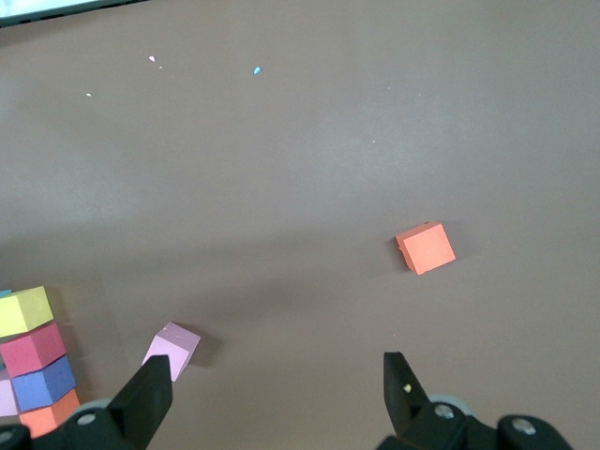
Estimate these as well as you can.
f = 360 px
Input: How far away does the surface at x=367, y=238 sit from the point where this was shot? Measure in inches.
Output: 23.8
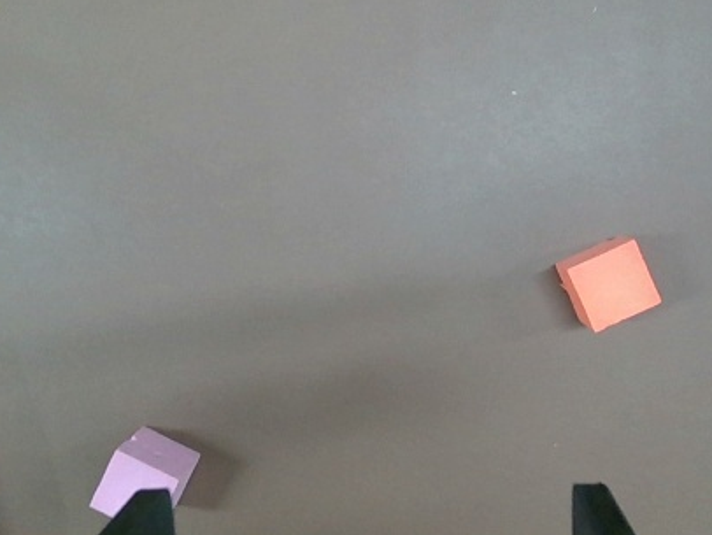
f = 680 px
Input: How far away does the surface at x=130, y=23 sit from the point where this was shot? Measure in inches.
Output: 24.9
